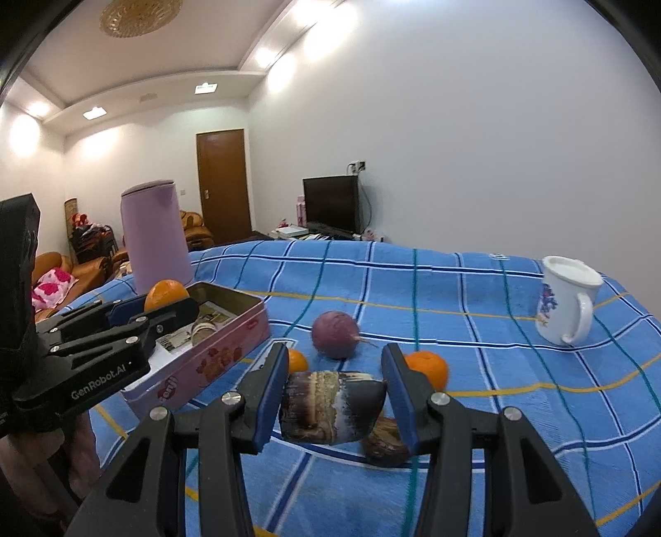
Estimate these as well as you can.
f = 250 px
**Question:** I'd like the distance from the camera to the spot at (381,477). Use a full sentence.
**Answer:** In this image, the depth of the spot at (381,477) is roughly 5.3 inches.

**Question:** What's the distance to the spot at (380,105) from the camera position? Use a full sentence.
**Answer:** The camera is separated from the spot at (380,105) by 57.1 inches.

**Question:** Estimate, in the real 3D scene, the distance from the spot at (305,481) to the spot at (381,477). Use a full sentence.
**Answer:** A string stretched from the spot at (305,481) to the spot at (381,477) would measure 2.0 inches.

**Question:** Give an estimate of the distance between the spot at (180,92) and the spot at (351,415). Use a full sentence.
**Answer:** The 3D distance between the spot at (180,92) and the spot at (351,415) comes to 188.1 inches.

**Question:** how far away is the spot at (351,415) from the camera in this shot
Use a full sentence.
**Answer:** Along the camera's viewing axis, the spot at (351,415) is 3.8 inches out.

